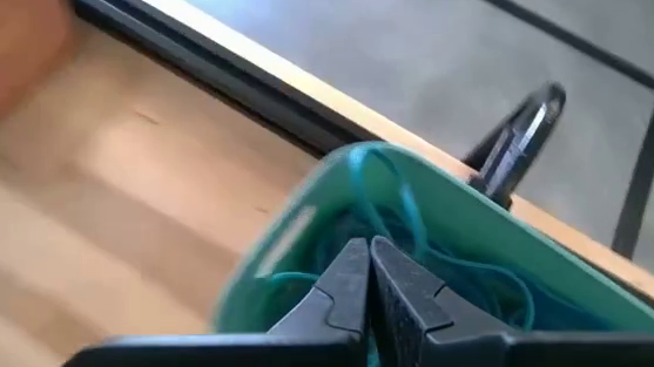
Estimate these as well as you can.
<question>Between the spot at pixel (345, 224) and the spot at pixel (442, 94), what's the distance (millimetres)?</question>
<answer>1218 millimetres</answer>
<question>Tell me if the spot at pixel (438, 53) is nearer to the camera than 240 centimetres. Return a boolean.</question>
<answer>True</answer>
